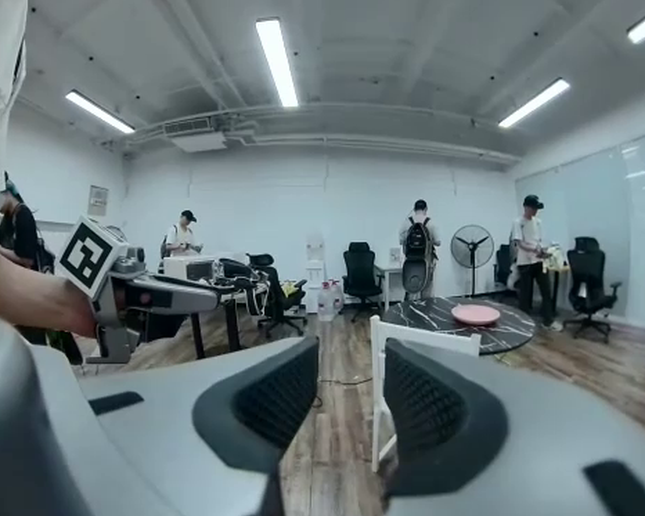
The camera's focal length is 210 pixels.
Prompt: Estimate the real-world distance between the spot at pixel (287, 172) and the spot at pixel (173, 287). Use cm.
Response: 359

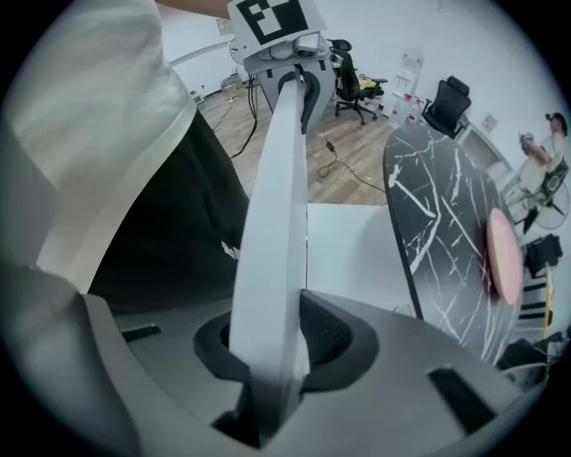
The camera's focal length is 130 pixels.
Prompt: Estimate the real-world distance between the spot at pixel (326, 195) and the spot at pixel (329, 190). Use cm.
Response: 5

